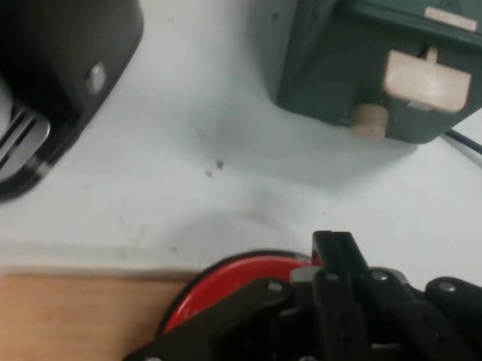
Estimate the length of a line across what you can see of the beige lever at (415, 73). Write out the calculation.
Physical span ~ 5.0 cm
Edge pixels: (386, 66), (469, 87)
Span in the image = sqrt((469 - 386)**2 + (87 - 66)**2) = 86 px
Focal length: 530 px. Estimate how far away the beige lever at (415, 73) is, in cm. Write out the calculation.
Distance from the camera = focal length * physical span / span in the image = 530 * 5.0 / 86 = 30.8 cm
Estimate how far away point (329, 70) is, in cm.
35.8
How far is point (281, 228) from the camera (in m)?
0.423
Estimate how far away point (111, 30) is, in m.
0.371
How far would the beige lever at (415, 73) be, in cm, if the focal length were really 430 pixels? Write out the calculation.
Distance from the camera = focal length * physical span / span in the image = 430 * 5.0 / 86 = 25.0 cm
